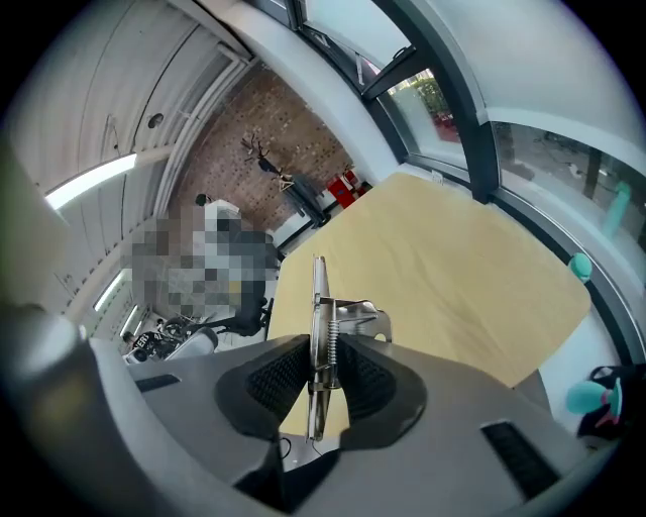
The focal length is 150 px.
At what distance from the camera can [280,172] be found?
2071 mm

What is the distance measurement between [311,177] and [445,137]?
205.7 centimetres

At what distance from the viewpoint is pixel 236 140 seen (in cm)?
192.0

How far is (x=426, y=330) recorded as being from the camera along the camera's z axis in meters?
0.181

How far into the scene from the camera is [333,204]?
261.5 centimetres

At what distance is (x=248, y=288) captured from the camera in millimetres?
1382

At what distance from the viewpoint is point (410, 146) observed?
1.127 meters

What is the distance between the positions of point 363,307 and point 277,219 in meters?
3.085

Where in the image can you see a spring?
[333,341]

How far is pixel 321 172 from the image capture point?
2.369 meters

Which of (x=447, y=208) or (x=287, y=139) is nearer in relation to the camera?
(x=447, y=208)

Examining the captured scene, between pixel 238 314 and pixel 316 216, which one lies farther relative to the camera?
pixel 316 216

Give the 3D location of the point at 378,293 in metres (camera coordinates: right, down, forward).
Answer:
(0.100, 0.063, 0.276)

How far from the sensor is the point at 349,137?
1.171 metres

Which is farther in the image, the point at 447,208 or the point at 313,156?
the point at 313,156

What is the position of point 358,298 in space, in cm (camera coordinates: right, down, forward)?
(6.8, 7.7, 29.8)

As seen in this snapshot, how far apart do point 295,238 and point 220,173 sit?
189.4 centimetres

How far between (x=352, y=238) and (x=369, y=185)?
2.173 metres
